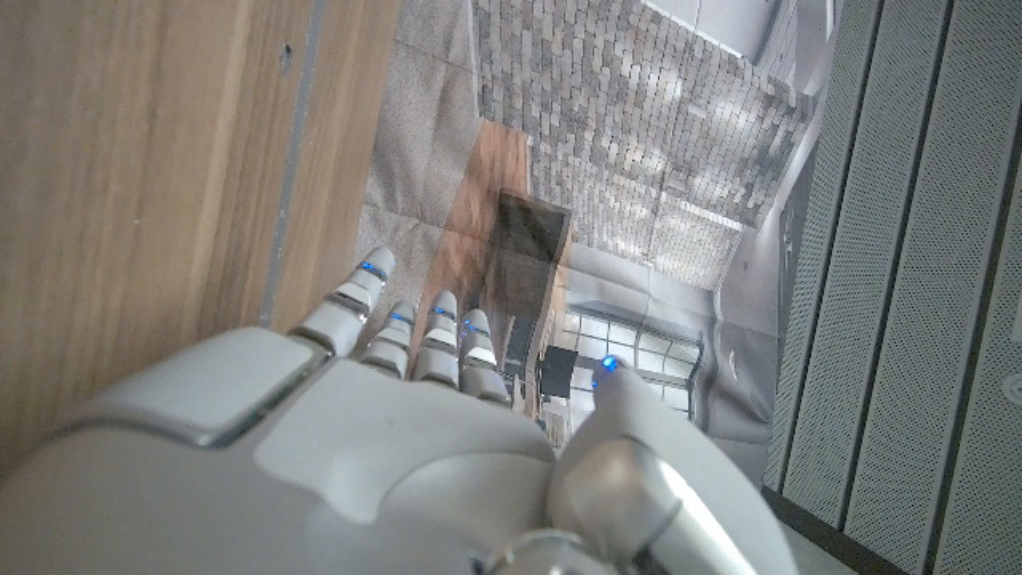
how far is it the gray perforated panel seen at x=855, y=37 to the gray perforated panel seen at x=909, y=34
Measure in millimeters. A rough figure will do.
174

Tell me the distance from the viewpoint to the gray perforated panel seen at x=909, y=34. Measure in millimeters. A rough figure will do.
1198

